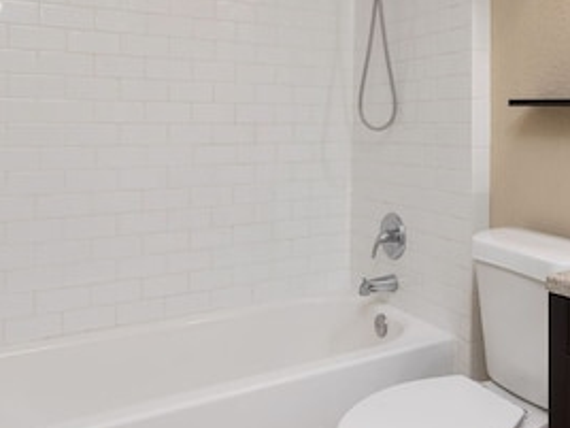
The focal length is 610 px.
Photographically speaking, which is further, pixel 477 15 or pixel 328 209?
pixel 328 209

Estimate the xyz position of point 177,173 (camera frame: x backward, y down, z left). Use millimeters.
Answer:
(-2485, -166, 378)

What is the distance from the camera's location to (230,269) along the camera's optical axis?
2.61 meters

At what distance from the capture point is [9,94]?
2.26 meters

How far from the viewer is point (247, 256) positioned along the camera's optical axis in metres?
2.63

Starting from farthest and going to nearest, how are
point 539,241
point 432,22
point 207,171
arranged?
1. point 207,171
2. point 432,22
3. point 539,241

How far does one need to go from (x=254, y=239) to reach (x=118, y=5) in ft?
3.35

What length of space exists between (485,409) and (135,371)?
1359 millimetres

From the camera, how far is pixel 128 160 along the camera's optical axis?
2420 mm

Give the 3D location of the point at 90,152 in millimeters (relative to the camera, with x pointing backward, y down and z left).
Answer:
(-2371, -234, 649)

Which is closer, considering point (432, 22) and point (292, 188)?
point (432, 22)

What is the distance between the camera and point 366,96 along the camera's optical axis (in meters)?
2.55

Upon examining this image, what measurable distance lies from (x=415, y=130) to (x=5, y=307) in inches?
58.6

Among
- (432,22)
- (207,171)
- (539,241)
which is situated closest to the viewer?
(539,241)

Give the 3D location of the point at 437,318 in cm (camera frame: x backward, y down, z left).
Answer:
(-214, 36, -54)

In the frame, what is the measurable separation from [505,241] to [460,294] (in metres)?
0.41

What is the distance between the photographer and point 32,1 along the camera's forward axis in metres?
2.23

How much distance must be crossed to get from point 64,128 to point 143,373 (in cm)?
90

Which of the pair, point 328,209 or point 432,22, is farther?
point 328,209

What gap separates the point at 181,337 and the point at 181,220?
426mm

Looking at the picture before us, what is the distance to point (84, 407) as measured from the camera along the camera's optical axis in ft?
7.79

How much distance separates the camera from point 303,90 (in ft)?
8.61

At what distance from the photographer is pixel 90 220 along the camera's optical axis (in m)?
2.41
